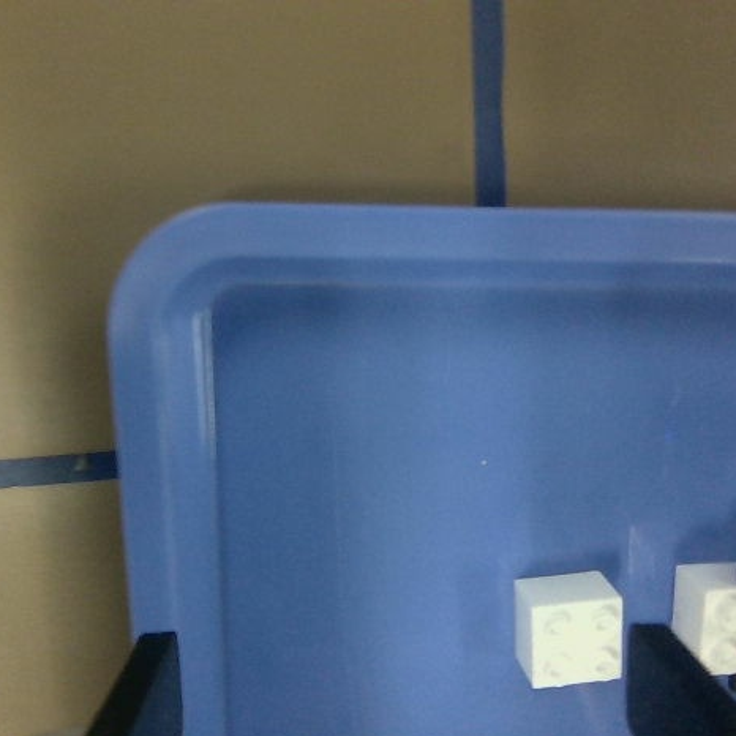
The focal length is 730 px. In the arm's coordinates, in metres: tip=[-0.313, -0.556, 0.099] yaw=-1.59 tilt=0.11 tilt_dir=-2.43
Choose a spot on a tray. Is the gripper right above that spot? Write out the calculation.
Tray: pixel (390, 411)
Spot straight below the gripper: (355, 483)
Gap right in the image ≈ 0.013 m
Gap up in the image ≈ 0.027 m
Image right, in the arm's axes = (cos(yaw), sin(yaw)) = (cos(-1.59), sin(-1.59)) = (-0.019, -1.000)
Image up, in the arm's axes = (-sin(yaw), cos(yaw)) = (1.000, -0.019)
Move = gap right · image right + gap up · image up = 0.013 · (-0.019, -1.000) + 0.027 · (1.000, -0.019) = (0.027, -0.014) m
Target = tip + move = (-0.313, -0.556) + (0.027, -0.014) = (-0.286, -0.570) m
Distance to move = √(0.027² + (-0.014)²) = 0.030 m
Lined up (within 0.02 m)? 0.030 ≥ 0.02, so no
